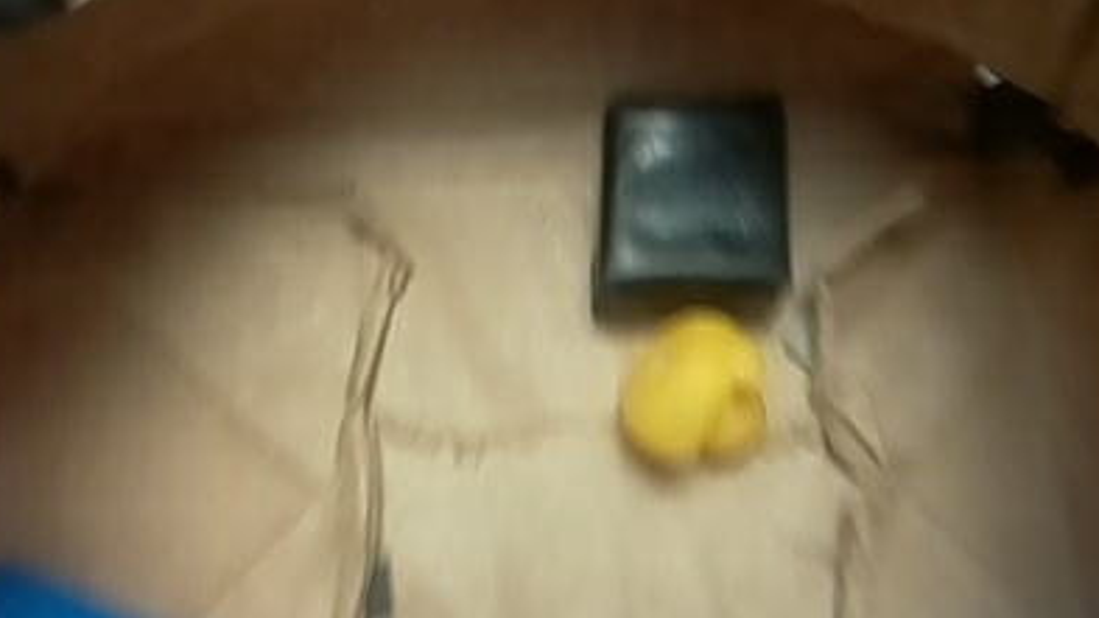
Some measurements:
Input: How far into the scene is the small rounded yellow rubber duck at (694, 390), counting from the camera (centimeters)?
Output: 19.3 centimeters
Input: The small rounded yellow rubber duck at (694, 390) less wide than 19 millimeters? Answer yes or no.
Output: no
